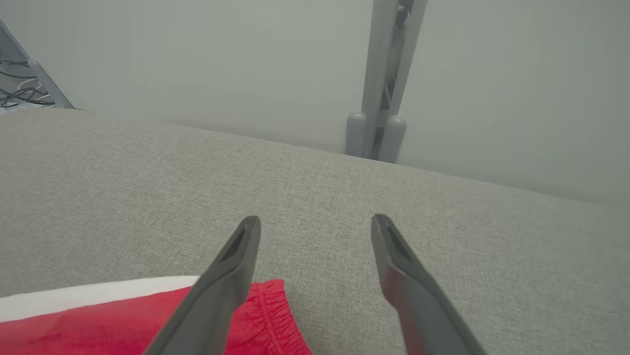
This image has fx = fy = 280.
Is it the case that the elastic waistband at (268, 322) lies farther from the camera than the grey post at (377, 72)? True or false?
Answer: False
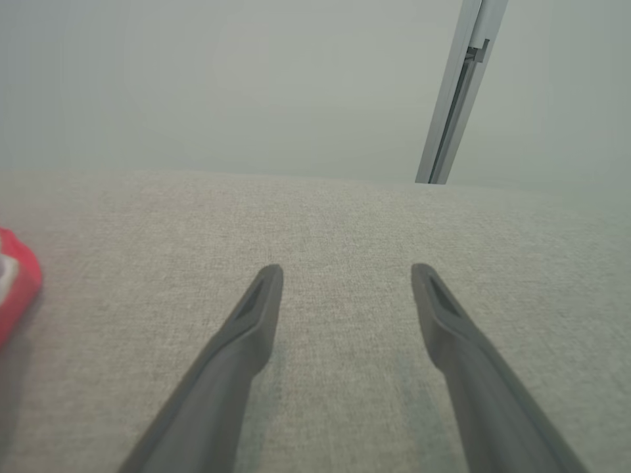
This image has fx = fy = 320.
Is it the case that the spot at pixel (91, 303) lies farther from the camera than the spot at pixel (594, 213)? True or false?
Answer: False
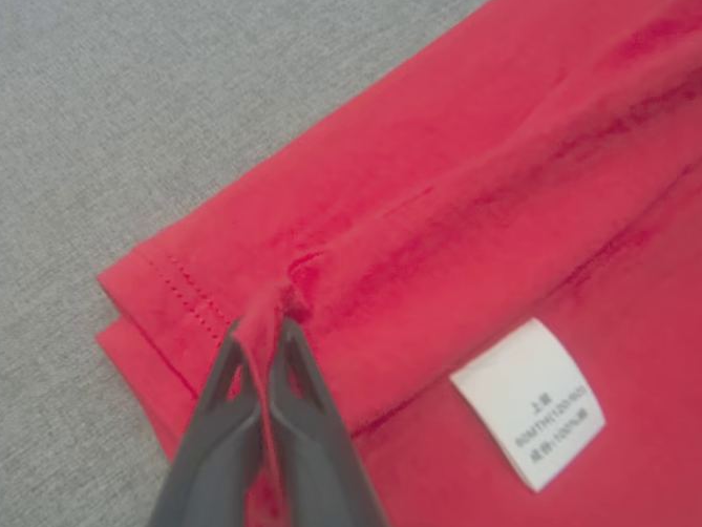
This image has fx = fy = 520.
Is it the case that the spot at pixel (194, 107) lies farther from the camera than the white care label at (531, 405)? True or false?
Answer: True
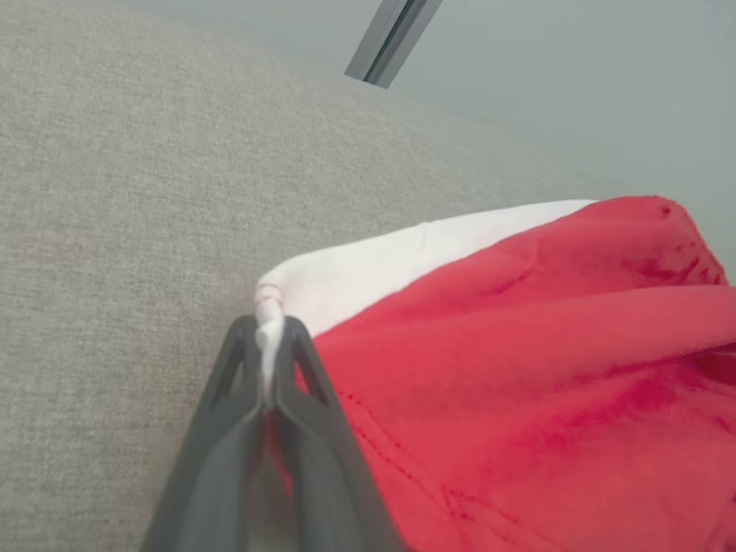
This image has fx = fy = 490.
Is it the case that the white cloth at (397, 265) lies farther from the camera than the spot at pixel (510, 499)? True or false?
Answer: True
